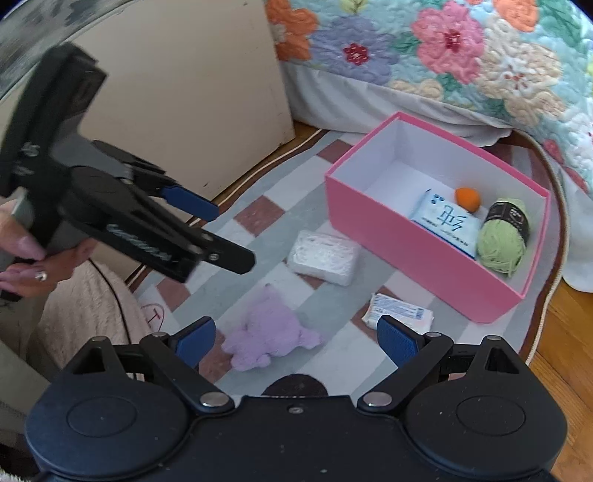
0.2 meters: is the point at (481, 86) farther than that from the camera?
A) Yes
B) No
A
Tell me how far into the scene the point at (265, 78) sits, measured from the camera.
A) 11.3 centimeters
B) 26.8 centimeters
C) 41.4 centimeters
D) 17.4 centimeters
C
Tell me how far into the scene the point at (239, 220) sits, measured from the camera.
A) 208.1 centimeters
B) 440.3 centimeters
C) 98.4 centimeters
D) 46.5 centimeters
D
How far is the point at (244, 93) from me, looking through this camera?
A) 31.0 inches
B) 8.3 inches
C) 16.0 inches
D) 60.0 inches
C
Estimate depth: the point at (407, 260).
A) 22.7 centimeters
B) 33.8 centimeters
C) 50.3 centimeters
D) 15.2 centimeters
B
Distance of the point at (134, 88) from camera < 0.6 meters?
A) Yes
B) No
A
